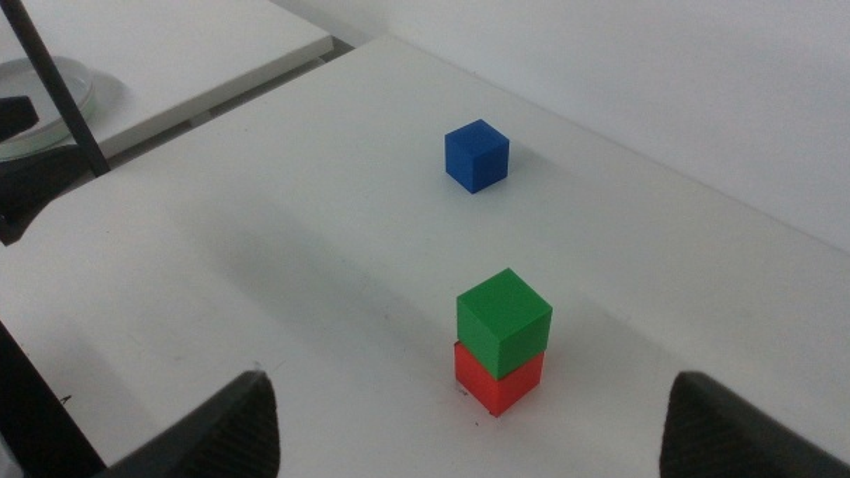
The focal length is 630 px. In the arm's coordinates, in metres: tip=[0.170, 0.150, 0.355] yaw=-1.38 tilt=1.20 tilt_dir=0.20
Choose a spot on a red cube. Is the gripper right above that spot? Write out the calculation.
Red cube: pixel (497, 394)
Where the gripper would land: below the image
Gap right in the image ≈ 0.037 m
Gap up in the image ≈ 0.224 m
Image right, in the arm's axes = (cos(yaw), sin(yaw)) = (cos(-1.38), sin(-1.38)) = (0.190, -0.982)
Image up, in the arm's axes = (-sin(yaw), cos(yaw)) = (0.982, 0.190)
Move = gap right × image right + gap up × image up = 0.037 × (0.190, -0.982) + 0.224 × (0.982, 0.190) = (0.227, 0.006) m
Target = tip + move = (0.170, 0.150) + (0.227, 0.006) = (0.397, 0.156) m
Distance to move = √(0.227² + 0.006²) = 0.227 m
Lined up (within 0.02 m)? 0.227 ≥ 0.02, so no
